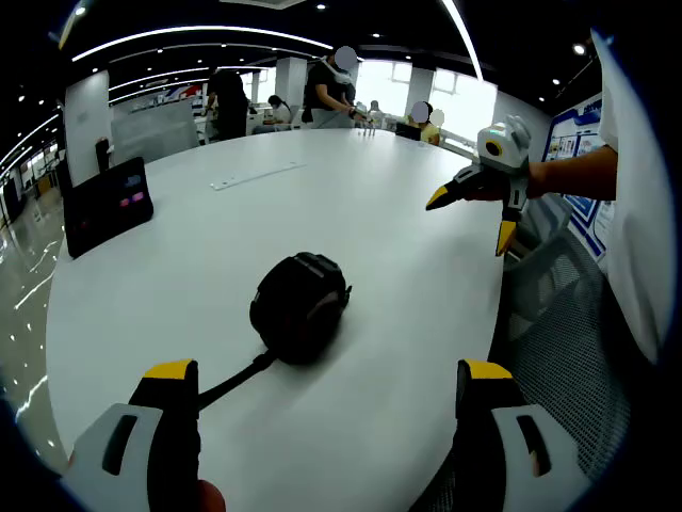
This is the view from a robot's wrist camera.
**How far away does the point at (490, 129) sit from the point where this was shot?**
It's 21.2 cm away.

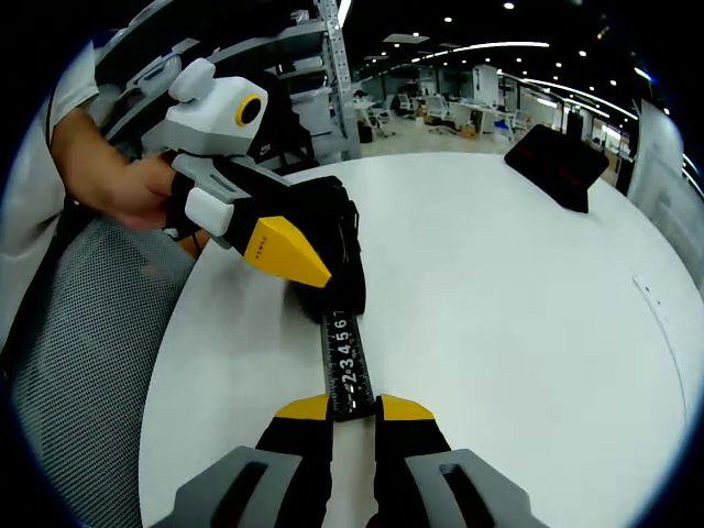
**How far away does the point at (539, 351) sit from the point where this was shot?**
It's 12.6 cm away.

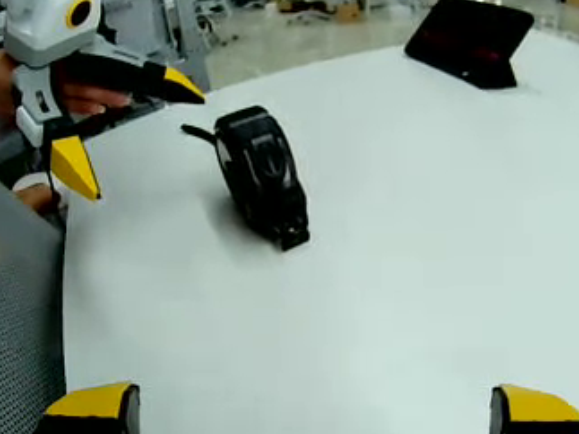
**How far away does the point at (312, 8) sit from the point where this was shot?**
It's 427.4 cm away.

